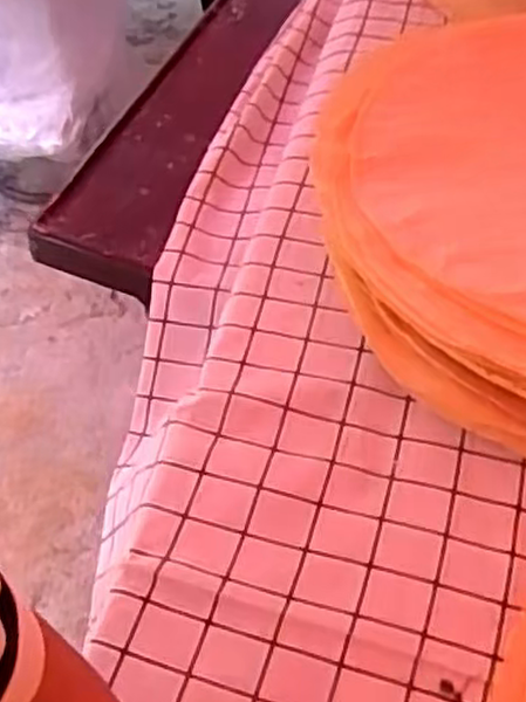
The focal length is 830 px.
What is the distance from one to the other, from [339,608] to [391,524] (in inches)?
2.70

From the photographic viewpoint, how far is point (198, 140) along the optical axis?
84.4 cm

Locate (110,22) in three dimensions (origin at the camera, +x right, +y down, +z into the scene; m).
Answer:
(-0.323, -0.689, 1.726)

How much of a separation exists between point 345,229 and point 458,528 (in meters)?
0.226

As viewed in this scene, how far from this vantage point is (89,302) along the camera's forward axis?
1.648 metres

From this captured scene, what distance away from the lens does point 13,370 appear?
1570 mm

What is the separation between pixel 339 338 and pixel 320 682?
25.6cm

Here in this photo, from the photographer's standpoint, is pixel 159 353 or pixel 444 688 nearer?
pixel 444 688

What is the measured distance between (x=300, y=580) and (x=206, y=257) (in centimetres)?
32.9

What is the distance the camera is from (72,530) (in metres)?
1.384

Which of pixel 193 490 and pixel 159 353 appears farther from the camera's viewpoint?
pixel 159 353

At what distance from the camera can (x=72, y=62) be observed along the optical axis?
1.660 metres

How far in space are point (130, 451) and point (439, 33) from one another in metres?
0.454

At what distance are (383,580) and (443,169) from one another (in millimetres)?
310

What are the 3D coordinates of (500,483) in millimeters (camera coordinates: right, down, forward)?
(158, 90, 579)

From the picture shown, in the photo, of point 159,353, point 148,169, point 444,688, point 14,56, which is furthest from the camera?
point 14,56

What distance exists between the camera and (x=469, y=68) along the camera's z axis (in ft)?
2.290

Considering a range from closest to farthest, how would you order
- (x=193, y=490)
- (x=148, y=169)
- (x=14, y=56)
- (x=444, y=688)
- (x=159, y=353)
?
1. (x=444, y=688)
2. (x=193, y=490)
3. (x=159, y=353)
4. (x=148, y=169)
5. (x=14, y=56)

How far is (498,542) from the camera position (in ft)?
1.821

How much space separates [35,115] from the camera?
1.634m

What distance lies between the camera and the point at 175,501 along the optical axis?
0.569 m

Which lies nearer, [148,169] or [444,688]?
[444,688]

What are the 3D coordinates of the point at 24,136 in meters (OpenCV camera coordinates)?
(-0.485, -0.434, 1.644)
